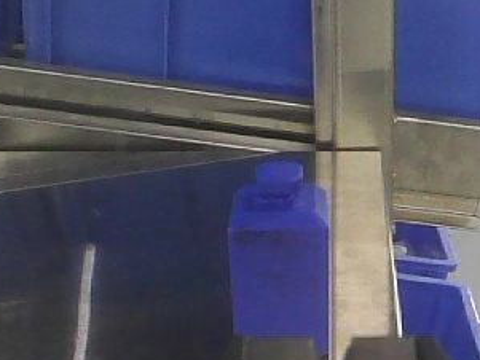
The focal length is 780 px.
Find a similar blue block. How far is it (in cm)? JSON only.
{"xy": [278, 234], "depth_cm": 35.2}
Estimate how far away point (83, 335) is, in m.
0.393
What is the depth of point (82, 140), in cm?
64.6
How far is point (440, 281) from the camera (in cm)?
122.0
